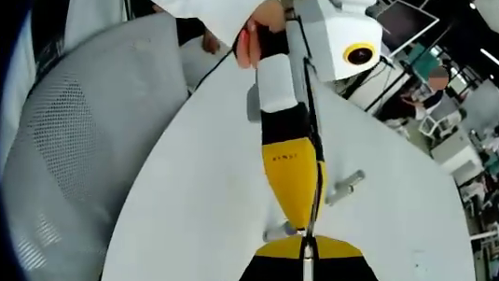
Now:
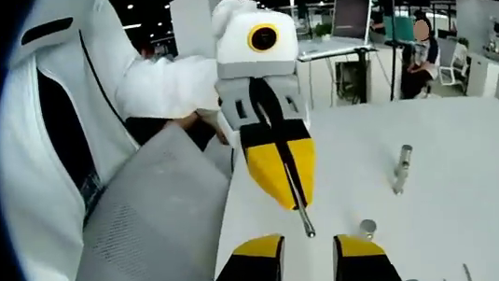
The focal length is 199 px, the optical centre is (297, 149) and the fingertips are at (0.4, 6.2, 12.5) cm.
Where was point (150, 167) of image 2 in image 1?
[122, 47]
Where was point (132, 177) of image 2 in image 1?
[98, 52]
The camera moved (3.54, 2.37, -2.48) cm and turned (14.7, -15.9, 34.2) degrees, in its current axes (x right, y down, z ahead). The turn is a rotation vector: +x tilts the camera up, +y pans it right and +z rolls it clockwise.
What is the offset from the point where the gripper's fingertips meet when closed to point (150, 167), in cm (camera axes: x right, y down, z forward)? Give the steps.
Match in image 1: (122, 47)
Lens distortion: too large to triangulate
Depth by eye ≈ 24.6 cm
Right of the camera ≈ -22.9 cm
Down from the camera ≈ 2.9 cm
Offset = (right, down, depth) − fingertips = (-22.9, 2.9, 24.6) − (0.4, 6.2, 12.5) = (-23.3, -3.3, 12.1) cm
Is that point where the fingertips would close? no
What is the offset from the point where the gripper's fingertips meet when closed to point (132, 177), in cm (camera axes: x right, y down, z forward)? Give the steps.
Match in image 1: (98, 52)
Lens distortion: too large to triangulate
Depth by eye ≈ 21.5 cm
Right of the camera ≈ -24.3 cm
Down from the camera ≈ 4.2 cm
Offset = (right, down, depth) − fingertips = (-24.3, 4.2, 21.5) − (0.4, 6.2, 12.5) = (-24.7, -2.0, 9.0) cm
Is that point where the fingertips would close? no
